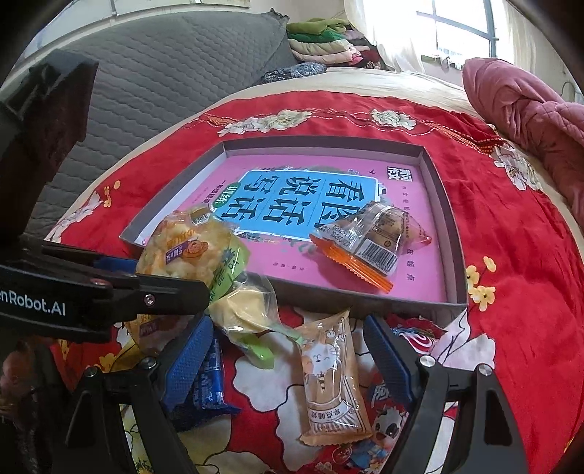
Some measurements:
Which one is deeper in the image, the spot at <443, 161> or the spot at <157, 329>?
the spot at <443, 161>
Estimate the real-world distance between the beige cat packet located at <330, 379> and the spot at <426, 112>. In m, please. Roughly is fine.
0.53 m
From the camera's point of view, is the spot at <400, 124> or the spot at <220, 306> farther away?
the spot at <400, 124>
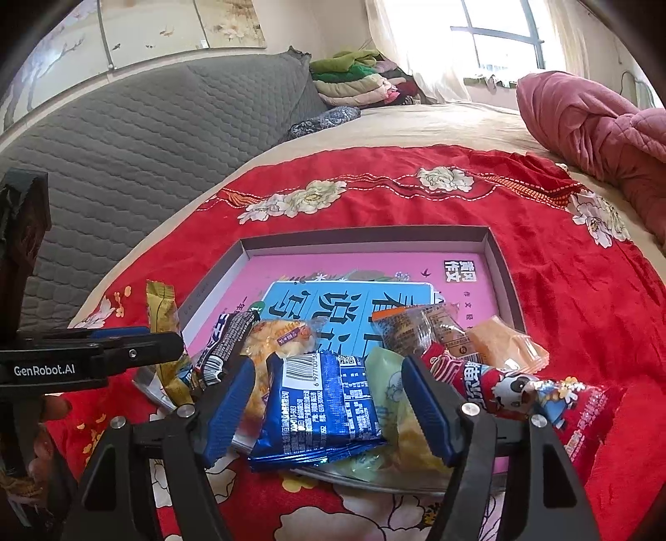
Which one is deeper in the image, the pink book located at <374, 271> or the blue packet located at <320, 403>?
the pink book
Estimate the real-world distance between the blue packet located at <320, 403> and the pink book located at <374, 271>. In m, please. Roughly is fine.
0.16 m
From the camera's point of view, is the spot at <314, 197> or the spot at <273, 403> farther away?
the spot at <314, 197>
